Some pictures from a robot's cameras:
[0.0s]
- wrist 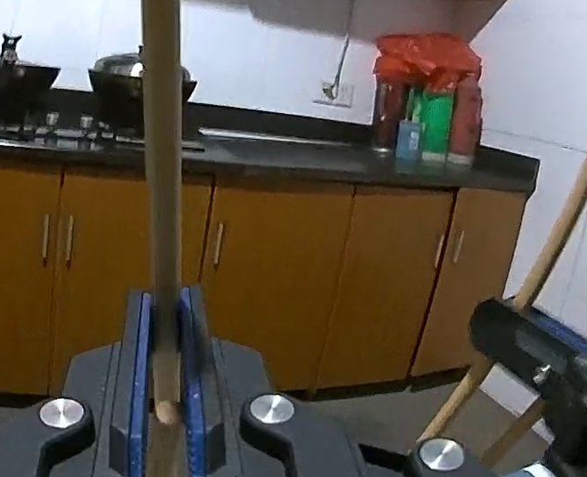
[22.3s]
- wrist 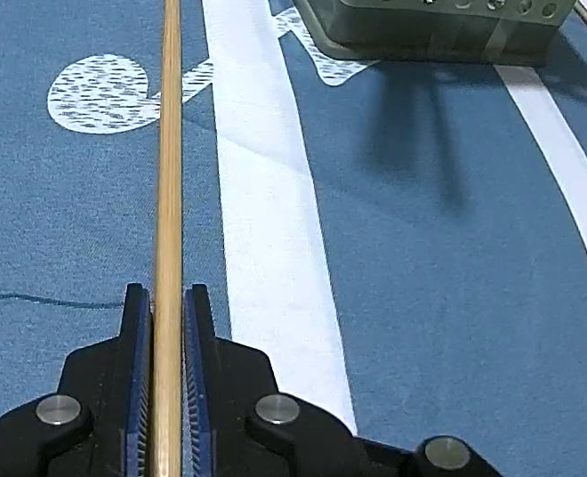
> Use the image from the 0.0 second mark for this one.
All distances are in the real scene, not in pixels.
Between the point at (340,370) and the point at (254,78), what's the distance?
Roughly 3.5ft.
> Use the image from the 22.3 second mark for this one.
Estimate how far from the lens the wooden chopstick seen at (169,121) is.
Somewhere near 0.5ft.
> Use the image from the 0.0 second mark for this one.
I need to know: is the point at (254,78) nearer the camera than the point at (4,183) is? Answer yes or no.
no
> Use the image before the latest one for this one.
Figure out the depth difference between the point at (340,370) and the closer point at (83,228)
Something like 1.6ft.
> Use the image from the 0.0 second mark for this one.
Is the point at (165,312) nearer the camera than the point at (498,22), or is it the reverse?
The point at (165,312) is closer.
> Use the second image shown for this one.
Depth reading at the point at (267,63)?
Roughly 0.6ft from the viewpoint.
